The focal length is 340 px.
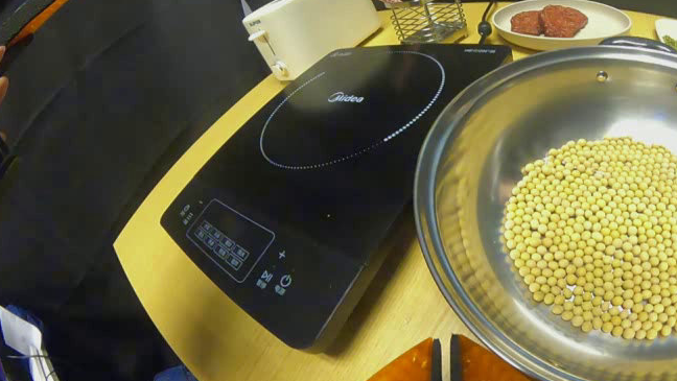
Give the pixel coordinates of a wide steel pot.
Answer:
(500, 134)

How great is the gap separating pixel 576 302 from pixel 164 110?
3.487 feet

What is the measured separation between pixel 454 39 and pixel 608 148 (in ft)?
1.069

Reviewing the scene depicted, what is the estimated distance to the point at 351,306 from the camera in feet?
0.615

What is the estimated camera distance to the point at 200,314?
28.6 cm

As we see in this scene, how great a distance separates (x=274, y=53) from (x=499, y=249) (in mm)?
487

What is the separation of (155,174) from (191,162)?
0.466 m

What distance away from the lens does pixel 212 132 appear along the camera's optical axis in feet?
1.924

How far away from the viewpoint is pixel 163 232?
1.400ft

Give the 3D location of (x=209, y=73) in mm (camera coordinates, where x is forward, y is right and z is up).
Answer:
(978, -442, 415)

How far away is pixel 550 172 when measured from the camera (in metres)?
0.199

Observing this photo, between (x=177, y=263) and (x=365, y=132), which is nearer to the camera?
(x=365, y=132)

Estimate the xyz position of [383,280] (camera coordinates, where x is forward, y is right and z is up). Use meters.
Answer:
(0.224, 0.029, -0.070)

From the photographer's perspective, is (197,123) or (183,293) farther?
(197,123)

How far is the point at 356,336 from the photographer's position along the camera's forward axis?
20.4cm

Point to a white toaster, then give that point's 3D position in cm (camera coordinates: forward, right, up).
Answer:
[311,19], at (47.5, -6.2, 30.4)

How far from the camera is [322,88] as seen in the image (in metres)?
0.372

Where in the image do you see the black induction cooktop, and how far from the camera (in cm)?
(322, 155), 27.8 cm

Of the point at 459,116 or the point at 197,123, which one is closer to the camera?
the point at 459,116

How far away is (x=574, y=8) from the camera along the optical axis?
352mm

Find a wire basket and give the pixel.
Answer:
[428, 12]
